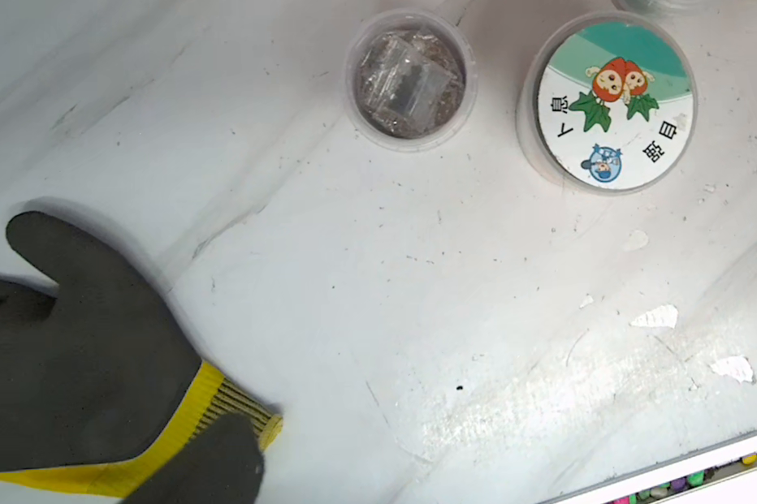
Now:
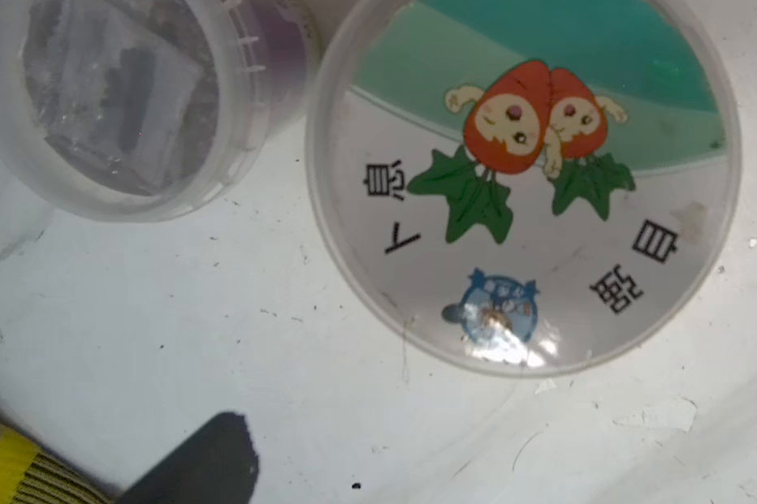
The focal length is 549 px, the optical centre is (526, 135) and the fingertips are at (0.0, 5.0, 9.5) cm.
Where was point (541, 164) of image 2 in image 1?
[622, 98]
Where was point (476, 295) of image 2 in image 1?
[595, 155]
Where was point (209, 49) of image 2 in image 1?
[463, 64]
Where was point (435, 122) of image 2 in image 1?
[581, 80]
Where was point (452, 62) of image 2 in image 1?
[588, 57]
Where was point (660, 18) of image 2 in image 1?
[665, 43]
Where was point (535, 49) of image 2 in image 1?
[619, 53]
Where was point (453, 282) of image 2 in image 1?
[586, 150]
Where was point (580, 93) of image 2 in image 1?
[636, 70]
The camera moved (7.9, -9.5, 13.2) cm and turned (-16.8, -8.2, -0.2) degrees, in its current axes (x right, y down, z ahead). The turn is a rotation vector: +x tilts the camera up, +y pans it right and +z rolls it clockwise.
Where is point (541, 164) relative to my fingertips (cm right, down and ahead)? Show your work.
Same point in image 1: (622, 98)
Lens distortion: small
Without the rotation = (622, 98) rotated by (16.8, 8.2, 0.2) degrees = (716, -77)
Parallax in y = -77 - 164 = -241 px
Pixels from centre = -77 - 135 = -212 px
Depth = (focal length × move down - pixels from centre × move ahead) / parallax = (549 × (-9.5) - (-212) × 13.2) / (-241) = (-5215.5 - (-2798.4)) / (-241) = -2417.1 / (-241) = 10.0 cm
Right of the camera = (x - centre x) × depth / focal length = (541 - 526) × 10.0 / 549 = 0.3 cm
Down from the camera = (y - centre y) × depth / focal length = (164 - 135) × 10.0 / 549 = 0.5 cm
From the fingertips = (right, down, depth) - fingertips = (0.3, 0.5, 10.0) - (0.0, 5.0, 9.5) = (0.3, -4.5, 0.5) cm
Would the fingertips close on that exact spot? no
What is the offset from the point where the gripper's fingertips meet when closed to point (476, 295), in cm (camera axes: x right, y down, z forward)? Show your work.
Same point in image 1: (595, 155)
Lens distortion: small
Without the rotation = (595, 155) rotated by (16.8, 8.2, 0.2) degrees = (681, -11)
Parallax in y = -11 - 295 = -306 px
Pixels from centre = -11 - 135 = -146 px
Depth = (focal length × move down - pixels from centre × move ahead) / parallax = (549 × (-9.5) - (-146) × 13.2) / (-306) = (-5215.5 - (-1927.2)) / (-306) = -3288.3 / (-306) = 10.7 cm
Right of the camera = (x - centre x) × depth / focal length = (476 - 526) × 10.7 / 549 = -1.0 cm
Down from the camera = (y - centre y) × depth / focal length = (295 - 135) × 10.7 / 549 = 3.1 cm
From the fingertips = (right, down, depth) - fingertips = (-1.0, 3.1, 10.7) - (0.0, 5.0, 9.5) = (-1.0, -1.9, 1.2) cm
Would the fingertips close on that exact spot? no
